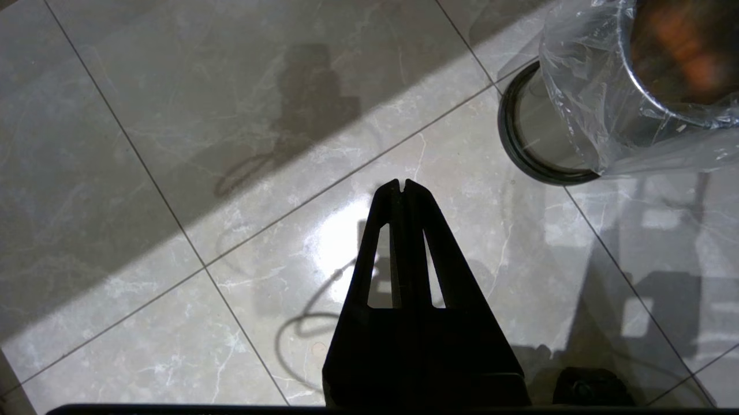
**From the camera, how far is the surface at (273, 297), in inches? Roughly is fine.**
26 inches

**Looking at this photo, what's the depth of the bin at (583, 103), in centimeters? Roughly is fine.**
43 centimeters

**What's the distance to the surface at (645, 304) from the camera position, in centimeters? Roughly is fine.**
66 centimeters

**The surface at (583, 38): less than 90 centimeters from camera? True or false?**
True

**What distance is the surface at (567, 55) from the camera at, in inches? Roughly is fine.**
17 inches

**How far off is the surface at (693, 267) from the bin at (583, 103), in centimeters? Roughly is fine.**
46 centimeters

